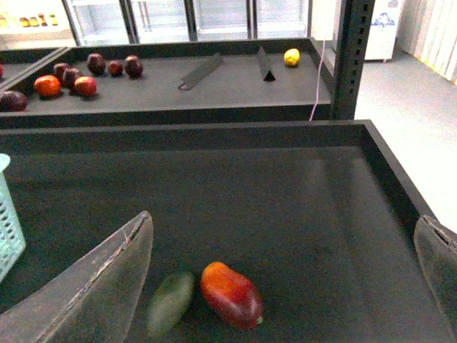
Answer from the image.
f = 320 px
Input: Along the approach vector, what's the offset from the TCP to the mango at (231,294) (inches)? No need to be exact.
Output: 9 in
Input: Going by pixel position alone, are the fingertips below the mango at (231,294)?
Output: no
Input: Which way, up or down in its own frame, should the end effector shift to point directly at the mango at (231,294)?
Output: down
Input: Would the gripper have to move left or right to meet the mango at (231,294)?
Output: left
